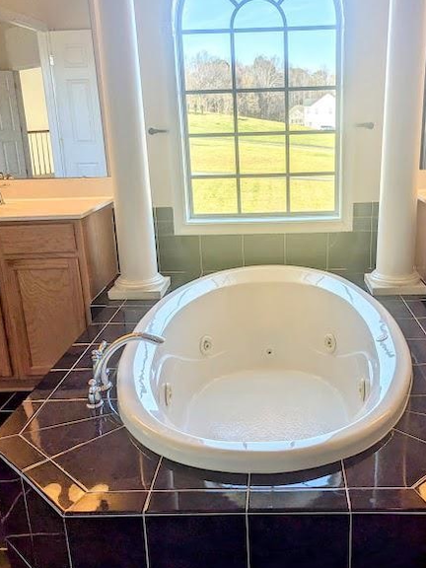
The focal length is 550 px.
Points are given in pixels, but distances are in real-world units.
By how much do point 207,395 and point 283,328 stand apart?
0.54m

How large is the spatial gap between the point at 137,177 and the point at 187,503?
179 centimetres

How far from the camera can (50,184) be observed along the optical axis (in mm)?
3095

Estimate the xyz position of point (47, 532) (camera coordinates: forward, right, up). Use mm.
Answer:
(1315, -386, -585)

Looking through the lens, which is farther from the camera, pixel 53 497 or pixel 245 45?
pixel 245 45

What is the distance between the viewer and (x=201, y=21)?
2.98m

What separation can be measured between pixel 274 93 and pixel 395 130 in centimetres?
79

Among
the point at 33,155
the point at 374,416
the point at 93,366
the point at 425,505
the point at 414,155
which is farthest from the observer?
the point at 33,155

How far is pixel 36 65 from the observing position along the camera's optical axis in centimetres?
294

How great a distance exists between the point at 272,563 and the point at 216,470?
24 centimetres

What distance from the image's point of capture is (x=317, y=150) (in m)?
3.09

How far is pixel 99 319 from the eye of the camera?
2472 mm

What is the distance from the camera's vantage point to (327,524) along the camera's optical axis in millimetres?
1158

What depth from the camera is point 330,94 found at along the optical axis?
3.00 metres

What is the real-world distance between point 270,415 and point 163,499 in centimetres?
101

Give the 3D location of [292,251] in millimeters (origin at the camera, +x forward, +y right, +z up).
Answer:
(3092, 453, 181)

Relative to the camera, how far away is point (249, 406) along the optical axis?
226cm

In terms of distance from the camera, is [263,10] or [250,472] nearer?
[250,472]

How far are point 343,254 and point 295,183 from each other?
502 millimetres

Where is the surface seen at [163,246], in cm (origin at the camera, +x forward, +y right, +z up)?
(317, -28, 22)

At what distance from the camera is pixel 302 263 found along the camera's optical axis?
3097 millimetres

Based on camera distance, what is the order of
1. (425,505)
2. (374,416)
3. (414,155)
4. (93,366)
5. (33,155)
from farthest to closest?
(33,155)
(414,155)
(93,366)
(374,416)
(425,505)
